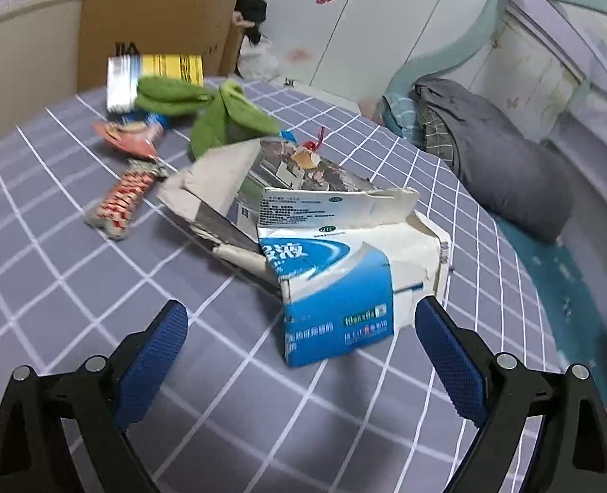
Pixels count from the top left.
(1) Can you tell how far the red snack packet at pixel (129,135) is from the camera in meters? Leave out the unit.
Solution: 0.180
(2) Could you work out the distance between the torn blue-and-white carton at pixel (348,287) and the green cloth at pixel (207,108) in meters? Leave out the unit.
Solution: 0.179
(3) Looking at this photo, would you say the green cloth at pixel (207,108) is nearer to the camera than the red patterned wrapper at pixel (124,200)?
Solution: No
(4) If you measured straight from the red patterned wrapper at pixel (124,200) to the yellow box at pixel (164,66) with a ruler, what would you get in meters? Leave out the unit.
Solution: 0.152
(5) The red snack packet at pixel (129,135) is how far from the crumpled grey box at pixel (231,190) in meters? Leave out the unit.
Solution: 0.102
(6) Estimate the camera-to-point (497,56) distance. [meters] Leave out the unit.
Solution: 1.092
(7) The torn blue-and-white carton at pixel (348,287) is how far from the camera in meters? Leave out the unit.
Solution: 0.137
